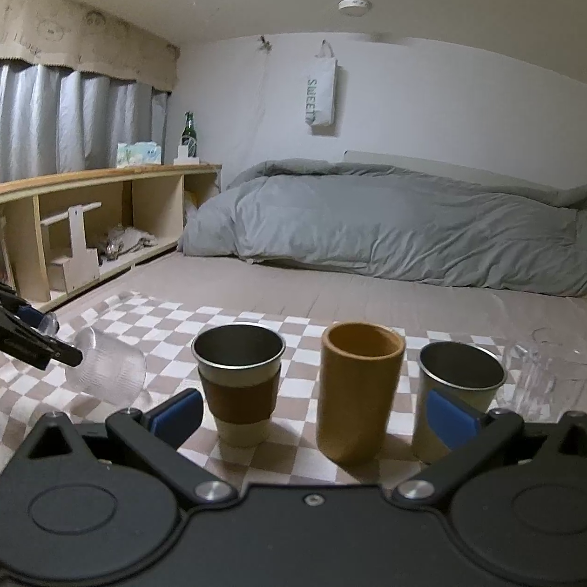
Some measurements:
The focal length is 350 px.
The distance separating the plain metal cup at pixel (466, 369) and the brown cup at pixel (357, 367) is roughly 12 cm.
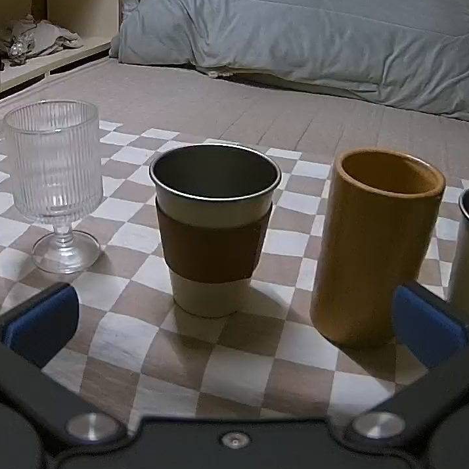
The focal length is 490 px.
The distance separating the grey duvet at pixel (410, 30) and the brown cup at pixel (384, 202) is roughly 95 cm.
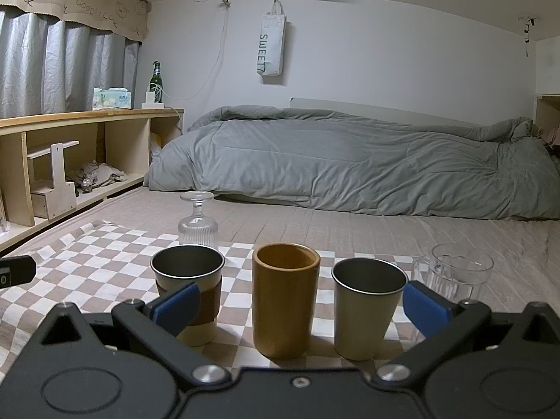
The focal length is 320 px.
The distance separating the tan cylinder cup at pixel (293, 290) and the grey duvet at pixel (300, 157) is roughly 95 cm.
